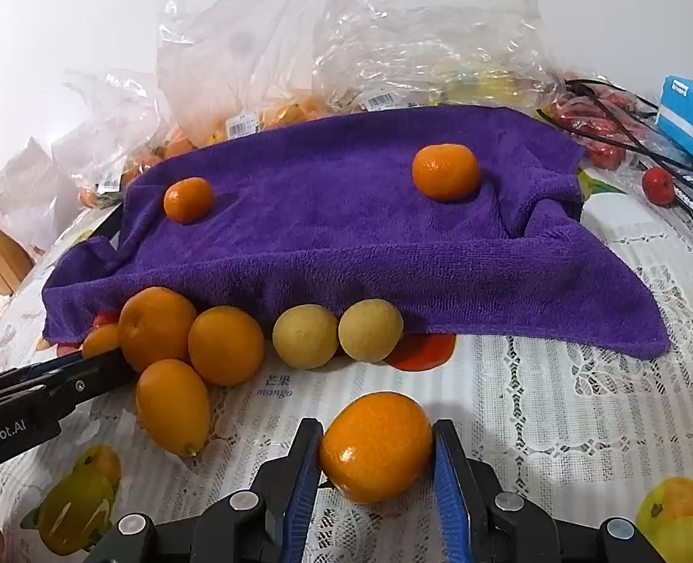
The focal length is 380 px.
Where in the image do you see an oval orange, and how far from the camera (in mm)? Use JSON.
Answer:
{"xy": [376, 454], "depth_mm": 92}

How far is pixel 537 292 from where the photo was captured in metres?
0.131

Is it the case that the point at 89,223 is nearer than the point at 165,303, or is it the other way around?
the point at 165,303

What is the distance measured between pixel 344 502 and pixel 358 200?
0.613 feet

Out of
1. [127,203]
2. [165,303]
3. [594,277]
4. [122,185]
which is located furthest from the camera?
[122,185]

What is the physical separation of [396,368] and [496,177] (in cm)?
13.9

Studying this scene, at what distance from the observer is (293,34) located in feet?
0.986

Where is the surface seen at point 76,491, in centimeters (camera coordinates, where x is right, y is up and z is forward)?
(-13.7, -9.5, 12.9)

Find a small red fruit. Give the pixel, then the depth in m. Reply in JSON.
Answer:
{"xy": [658, 184], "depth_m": 0.187}

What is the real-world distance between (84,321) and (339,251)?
0.182 metres

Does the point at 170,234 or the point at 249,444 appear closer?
the point at 249,444

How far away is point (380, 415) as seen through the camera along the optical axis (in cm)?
10.1

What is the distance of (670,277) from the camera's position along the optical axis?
5.64 inches

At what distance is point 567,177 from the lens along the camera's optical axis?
0.147 m

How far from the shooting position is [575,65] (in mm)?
358

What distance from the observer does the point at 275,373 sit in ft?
0.523

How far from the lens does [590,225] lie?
0.613 ft

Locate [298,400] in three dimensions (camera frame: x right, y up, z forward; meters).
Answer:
(-0.020, -0.047, 0.146)

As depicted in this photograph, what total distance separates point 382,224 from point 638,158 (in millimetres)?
214
